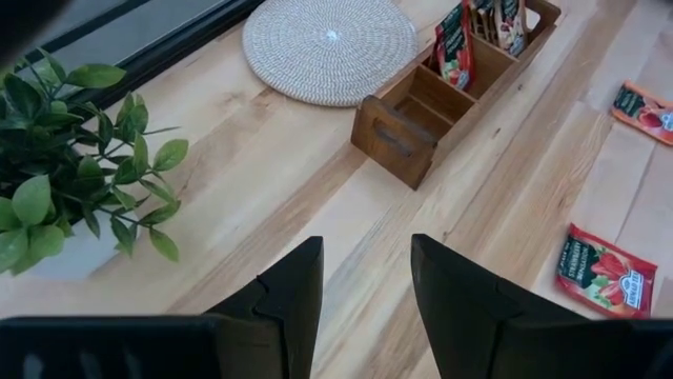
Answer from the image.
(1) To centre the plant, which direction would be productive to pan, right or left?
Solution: left
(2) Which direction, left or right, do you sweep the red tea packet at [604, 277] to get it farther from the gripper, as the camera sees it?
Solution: right
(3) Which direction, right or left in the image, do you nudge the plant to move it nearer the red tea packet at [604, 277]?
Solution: right
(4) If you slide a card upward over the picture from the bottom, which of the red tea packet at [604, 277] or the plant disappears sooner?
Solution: the red tea packet
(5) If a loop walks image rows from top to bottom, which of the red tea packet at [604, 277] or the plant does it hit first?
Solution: the plant
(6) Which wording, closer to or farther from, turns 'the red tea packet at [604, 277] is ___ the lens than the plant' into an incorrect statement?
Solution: closer to
